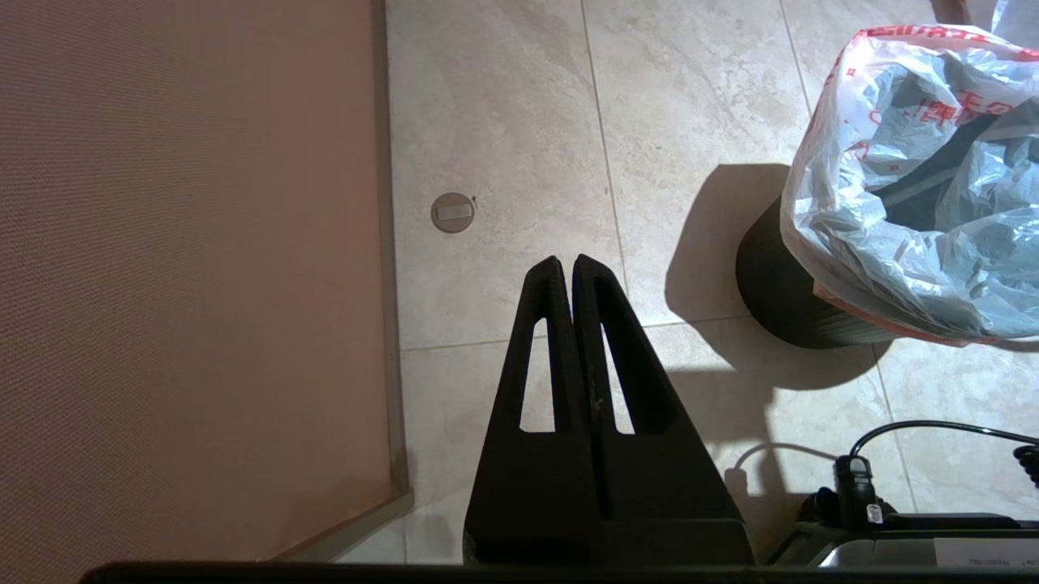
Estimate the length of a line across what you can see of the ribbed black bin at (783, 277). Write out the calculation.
True size ≈ 17.8 cm
Edges: (746, 234), (842, 345)
Size in the image = √((842 − 746)² + (345 − 234)²) = 147 px
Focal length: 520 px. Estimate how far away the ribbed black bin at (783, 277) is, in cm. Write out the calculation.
Depth = focal length × true size / size in the image = 520 × 17.8 / 147 = 63.0 cm
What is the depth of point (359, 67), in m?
0.651
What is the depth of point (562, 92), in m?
0.780
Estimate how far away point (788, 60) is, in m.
0.795
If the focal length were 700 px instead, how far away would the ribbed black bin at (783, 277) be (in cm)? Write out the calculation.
Depth = focal length × true size / size in the image = 700 × 17.8 / 147 = 84.8 cm
